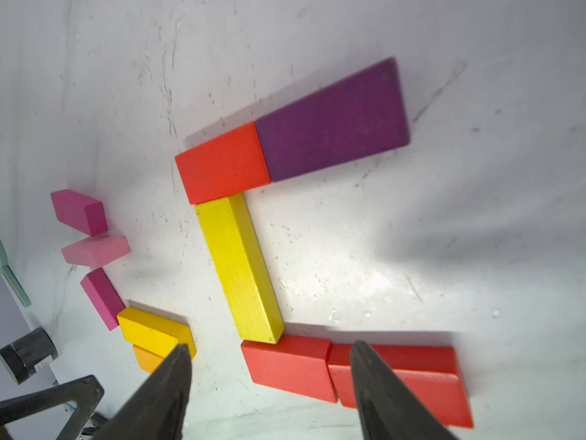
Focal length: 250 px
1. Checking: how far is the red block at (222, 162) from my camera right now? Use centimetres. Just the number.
12.7
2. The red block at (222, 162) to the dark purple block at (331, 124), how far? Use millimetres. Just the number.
59
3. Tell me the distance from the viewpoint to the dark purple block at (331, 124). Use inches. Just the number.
4.0
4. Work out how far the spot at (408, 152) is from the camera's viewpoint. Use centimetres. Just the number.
10.7
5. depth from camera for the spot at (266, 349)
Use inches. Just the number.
6.2
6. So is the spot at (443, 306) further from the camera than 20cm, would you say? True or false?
false
